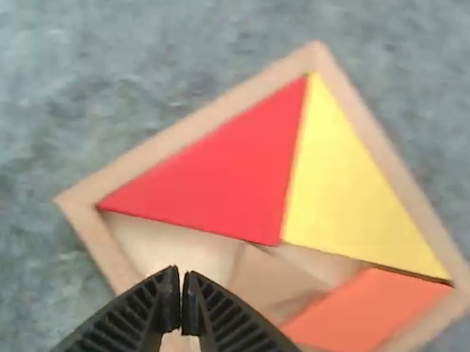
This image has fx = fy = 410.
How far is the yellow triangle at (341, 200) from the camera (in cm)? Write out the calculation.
Real size ≈ 4.8 cm
Endpoints: (282, 238), (381, 175)
Size in pixels = √((381 - 282)² + (238 - 175)²) = 117 px
Depth = focal length · real size / size in pixels = 410 · 4.8 / 117 = 16.8 cm
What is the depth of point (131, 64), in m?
0.166
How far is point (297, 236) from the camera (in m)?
0.158
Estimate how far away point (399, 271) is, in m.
0.163
